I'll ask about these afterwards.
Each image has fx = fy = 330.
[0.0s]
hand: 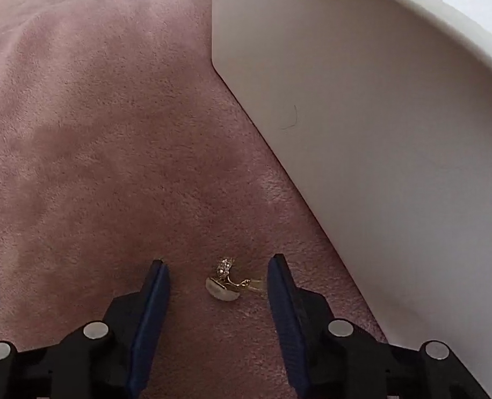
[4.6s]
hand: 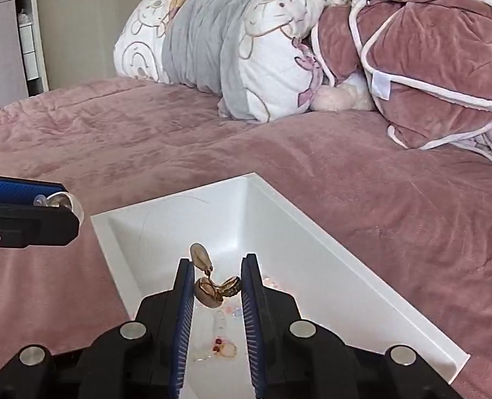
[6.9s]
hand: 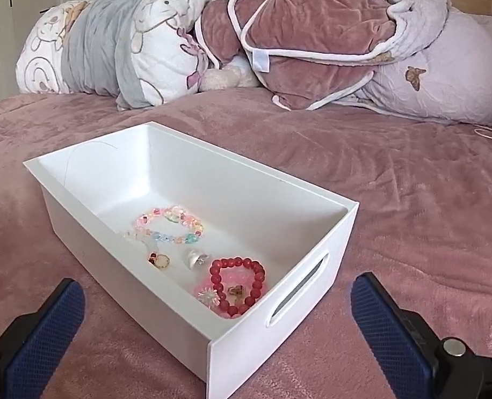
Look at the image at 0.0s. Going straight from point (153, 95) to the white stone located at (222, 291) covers 111 mm.
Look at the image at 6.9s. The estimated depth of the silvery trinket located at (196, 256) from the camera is 347 mm.
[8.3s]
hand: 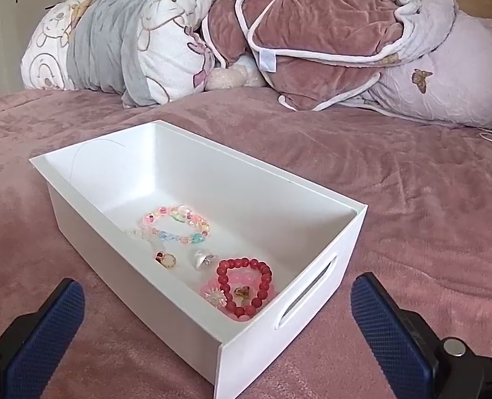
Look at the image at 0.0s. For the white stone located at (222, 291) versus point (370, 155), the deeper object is the white stone located at (222, 291).
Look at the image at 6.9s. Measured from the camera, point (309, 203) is 295 mm away.
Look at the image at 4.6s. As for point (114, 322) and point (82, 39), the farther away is point (82, 39).
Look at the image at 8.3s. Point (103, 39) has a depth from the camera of 916 mm.
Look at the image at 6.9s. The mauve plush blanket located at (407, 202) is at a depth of 453 mm.
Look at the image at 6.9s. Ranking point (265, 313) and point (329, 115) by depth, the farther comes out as point (329, 115).
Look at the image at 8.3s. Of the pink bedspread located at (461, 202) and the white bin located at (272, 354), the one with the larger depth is the pink bedspread.
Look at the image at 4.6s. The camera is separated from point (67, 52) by 2323 mm.
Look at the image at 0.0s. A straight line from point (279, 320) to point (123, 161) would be 97 mm long.
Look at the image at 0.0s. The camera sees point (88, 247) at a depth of 119 mm.
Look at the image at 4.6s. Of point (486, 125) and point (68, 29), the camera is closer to point (486, 125).
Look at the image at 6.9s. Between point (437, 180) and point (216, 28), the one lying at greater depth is point (216, 28).
